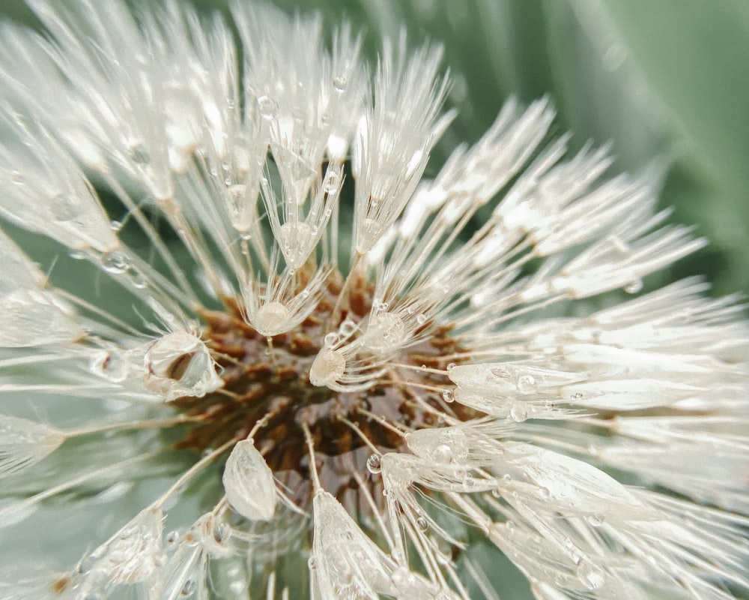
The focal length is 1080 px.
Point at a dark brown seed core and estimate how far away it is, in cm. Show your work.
Position in the image: (308, 403)
Endpoints: (175, 400), (467, 416)
Size in pixels = sqrt((467 - 175)^2 + (416 - 400)^2) = 292 px
Real size: about 1.5 cm
Depth = focal length * real size / size in pixels = 1080 * 1.5 / 292 = 5.5 cm
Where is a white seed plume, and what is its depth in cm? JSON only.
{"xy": [249, 483], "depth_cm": 4.8}
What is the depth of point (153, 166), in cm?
5.3
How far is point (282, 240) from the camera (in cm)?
5.2
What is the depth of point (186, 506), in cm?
5.3
